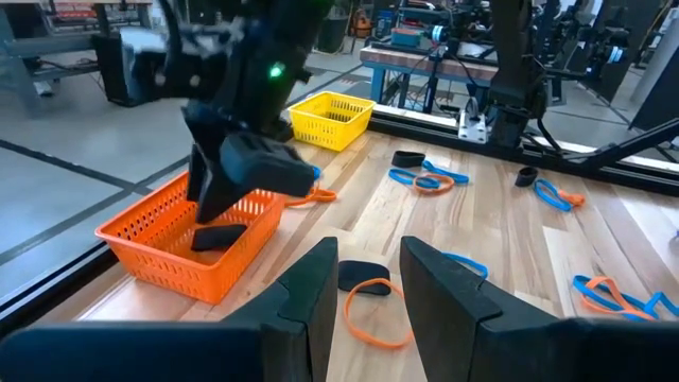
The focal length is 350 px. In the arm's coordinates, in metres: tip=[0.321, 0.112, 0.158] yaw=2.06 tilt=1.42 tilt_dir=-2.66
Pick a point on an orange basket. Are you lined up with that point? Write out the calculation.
Orange basket: pixel (146, 233)
Where the gripper would land, going straight down: below the image
Gap right in the image ≈ -0.183 m
Gap up in the image ≈ 0.173 m
Image right, in the arm's axes = (cos(yaw), sin(yaw)) = (cos(2.06), sin(2.06)) = (-0.470, 0.883)
Image up, in the arm's axes = (-sin(yaw), cos(yaw)) = (-0.883, -0.470)
Move = gap right × image right + gap up × image up = -0.183 × (-0.470, 0.883) + 0.173 × (-0.883, -0.470) = (-0.067, -0.243) m
Target = tip + move = (0.321, 0.112) + (-0.067, -0.243) = (0.254, -0.131) m
Distance to move = √((-0.067)² + (-0.243)²) = 0.252 m
Lined up (within 0.02 m)? 0.252 ≥ 0.02, so no
